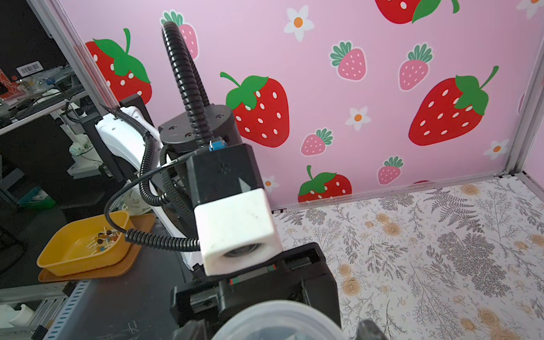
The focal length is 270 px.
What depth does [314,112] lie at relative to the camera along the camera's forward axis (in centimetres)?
70.1

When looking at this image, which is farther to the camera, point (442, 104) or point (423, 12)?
point (442, 104)

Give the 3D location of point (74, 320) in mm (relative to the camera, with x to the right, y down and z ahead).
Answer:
(-492, 351, 670)

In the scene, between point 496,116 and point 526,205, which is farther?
point 496,116

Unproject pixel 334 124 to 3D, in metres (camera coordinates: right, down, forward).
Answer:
(0.165, -0.109, 0.717)

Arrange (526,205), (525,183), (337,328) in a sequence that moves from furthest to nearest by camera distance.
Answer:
(525,183)
(526,205)
(337,328)

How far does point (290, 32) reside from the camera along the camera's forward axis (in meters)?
0.603

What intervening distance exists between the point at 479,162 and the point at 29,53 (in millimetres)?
1230

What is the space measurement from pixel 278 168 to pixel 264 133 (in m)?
0.115

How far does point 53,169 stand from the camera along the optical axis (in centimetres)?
128.5

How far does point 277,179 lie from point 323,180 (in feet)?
0.457

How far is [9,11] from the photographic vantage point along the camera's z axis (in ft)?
2.201

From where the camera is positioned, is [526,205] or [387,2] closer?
[387,2]

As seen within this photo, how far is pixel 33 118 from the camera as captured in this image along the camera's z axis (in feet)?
2.504

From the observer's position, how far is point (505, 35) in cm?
58.5

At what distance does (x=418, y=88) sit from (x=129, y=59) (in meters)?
0.688

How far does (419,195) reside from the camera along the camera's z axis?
726 millimetres

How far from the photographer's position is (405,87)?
654 mm

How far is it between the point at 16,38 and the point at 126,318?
687 mm

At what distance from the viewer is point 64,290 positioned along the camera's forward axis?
2.432 feet

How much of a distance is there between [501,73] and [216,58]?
2.166 ft

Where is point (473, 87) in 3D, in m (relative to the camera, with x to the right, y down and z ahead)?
(0.481, -0.183, 0.646)

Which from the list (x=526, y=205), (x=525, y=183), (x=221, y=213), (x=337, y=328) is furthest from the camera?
(x=525, y=183)
